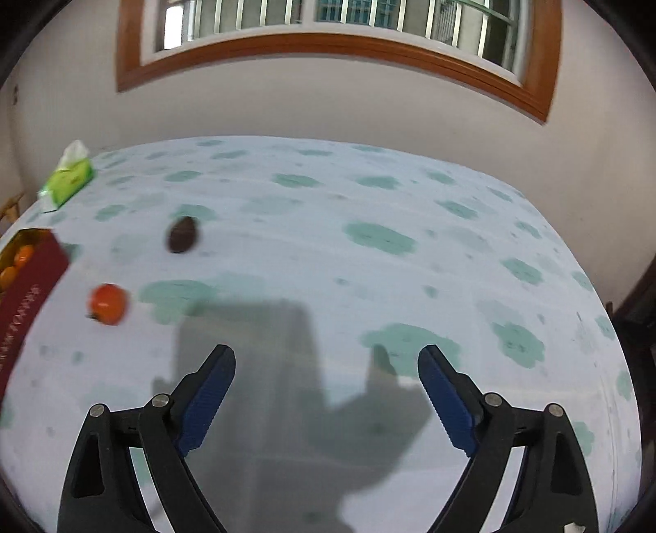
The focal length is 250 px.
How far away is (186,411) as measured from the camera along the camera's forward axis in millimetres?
63

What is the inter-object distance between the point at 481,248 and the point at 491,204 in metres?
0.174

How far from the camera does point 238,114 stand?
2.052ft

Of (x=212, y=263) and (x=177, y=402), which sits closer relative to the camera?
(x=177, y=402)

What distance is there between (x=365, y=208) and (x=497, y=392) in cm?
23.5

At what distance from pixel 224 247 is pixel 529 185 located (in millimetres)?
914

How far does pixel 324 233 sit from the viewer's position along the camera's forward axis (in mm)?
243

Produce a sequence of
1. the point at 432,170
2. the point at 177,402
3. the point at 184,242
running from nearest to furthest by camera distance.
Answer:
the point at 177,402 → the point at 184,242 → the point at 432,170

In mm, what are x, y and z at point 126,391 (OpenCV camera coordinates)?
(-131, 74, 114)

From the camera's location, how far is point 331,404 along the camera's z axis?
0.433 feet

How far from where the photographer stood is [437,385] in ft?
0.288

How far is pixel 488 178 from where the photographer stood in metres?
0.470

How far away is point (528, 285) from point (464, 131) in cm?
57.4

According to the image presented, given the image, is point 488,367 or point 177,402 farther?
point 488,367

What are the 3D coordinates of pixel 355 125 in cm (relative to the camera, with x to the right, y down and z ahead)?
(8.2, -43.3, 61.7)

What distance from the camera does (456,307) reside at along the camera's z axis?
0.191 meters

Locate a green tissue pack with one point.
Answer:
(68,178)

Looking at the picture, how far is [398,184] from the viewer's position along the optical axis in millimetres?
350
